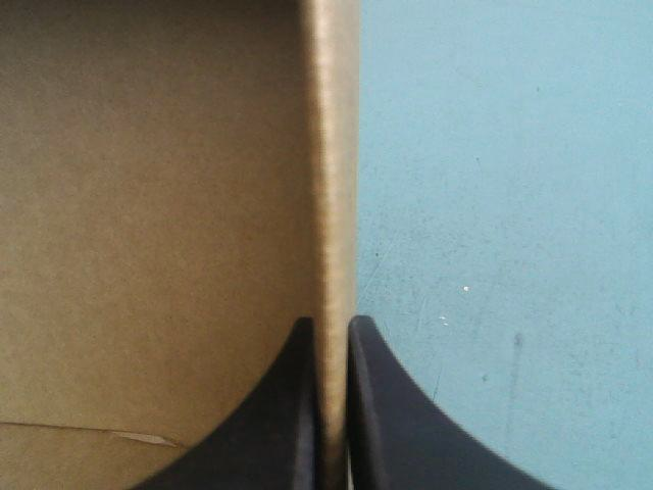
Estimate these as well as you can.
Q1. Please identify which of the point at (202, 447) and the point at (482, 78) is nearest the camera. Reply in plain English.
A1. Between the point at (202, 447) and the point at (482, 78), the lens is nearest to the point at (202, 447).

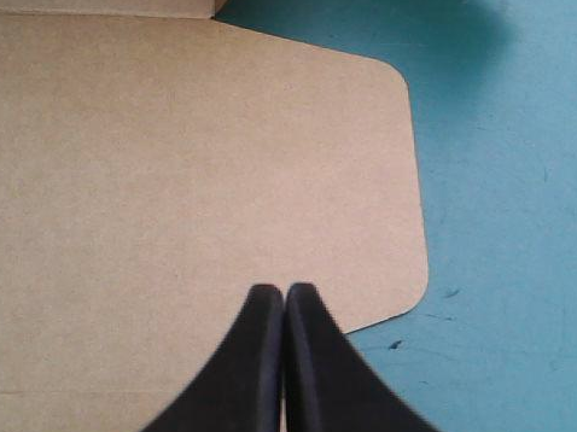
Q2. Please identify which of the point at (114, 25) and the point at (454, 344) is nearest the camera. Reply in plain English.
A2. Between the point at (114, 25) and the point at (454, 344), the lens is nearest to the point at (454, 344).

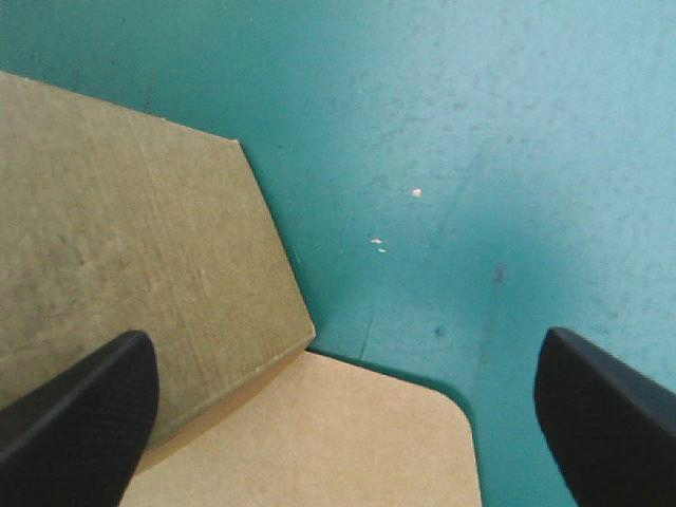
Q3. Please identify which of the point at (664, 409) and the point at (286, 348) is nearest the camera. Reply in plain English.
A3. Between the point at (664, 409) and the point at (286, 348), the lens is nearest to the point at (664, 409).

